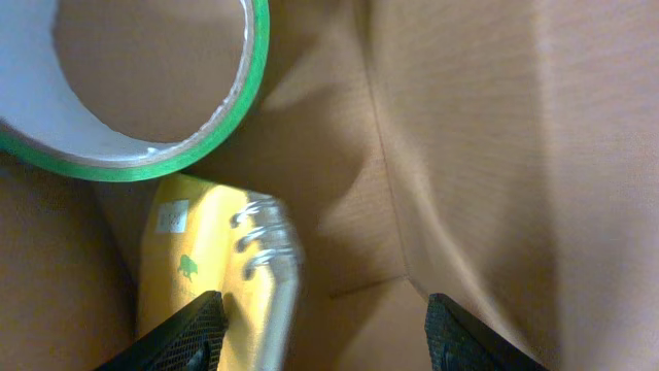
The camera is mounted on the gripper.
**Question:** how far is the hand from the green tape roll near [74, 166] at the finger tips
Round it.
**Answer:** 8 cm

